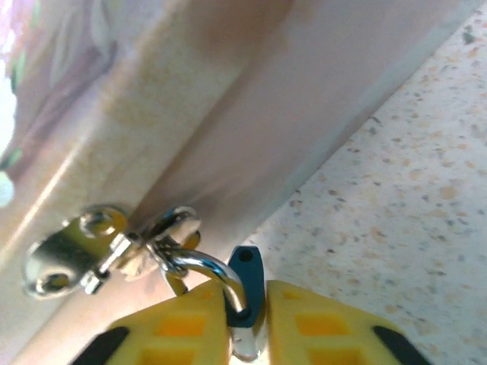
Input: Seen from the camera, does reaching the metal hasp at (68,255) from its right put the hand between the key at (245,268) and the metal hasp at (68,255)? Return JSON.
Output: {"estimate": "yes"}
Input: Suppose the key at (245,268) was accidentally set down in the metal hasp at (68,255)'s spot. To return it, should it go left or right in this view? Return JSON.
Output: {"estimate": "right"}
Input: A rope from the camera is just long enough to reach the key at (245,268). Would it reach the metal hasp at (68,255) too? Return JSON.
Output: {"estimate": "yes"}
